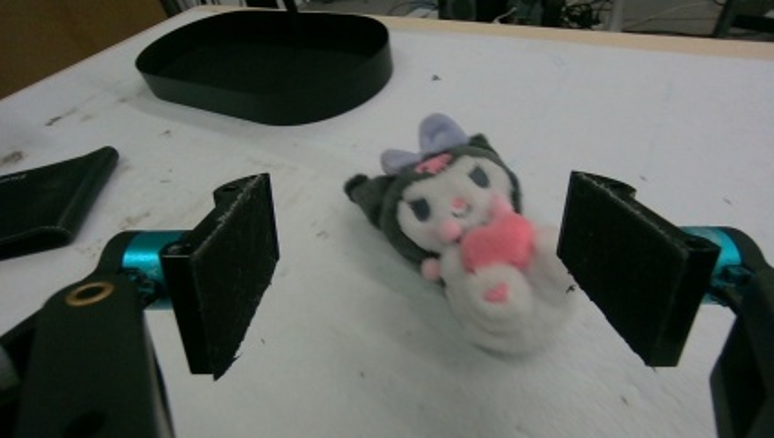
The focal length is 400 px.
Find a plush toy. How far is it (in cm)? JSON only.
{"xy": [442, 205], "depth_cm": 16.8}
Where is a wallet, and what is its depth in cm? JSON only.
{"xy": [50, 194], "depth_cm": 28.9}
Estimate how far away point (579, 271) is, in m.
0.101
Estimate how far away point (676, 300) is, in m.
0.070
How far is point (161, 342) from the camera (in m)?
0.199
